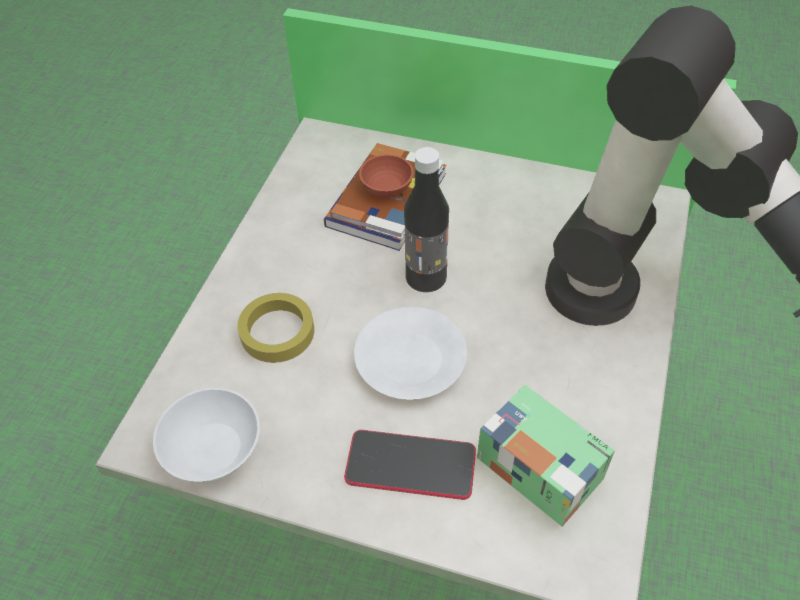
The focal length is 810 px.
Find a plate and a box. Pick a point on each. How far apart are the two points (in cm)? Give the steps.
Plate: pixel (410, 353), depth ≈ 109.1 cm
Box: pixel (543, 454), depth ≈ 91.7 cm
Gap in the image plane ≈ 18.0 cm
Depth gap = 109.1 − 91.7 = 17.4 cm
Total distance = √(gap in the image plane² + depth gap²) = √(18.0² + 17.4²) = 25.0 cm
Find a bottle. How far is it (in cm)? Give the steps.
Pixel: (426, 226)
Edges: (404, 219), (448, 219)
Apparent size = 448 − 404 = 44 px
Physical size ≈ 5.8 cm
Depth = focal length × physical size ÷ apparent size = 810 × 5.8 ÷ 44 = 106.8 cm
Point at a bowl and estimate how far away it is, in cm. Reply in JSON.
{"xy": [386, 175], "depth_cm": 126.3}
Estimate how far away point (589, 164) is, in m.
1.302
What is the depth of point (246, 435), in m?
1.009
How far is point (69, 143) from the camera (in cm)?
230.4
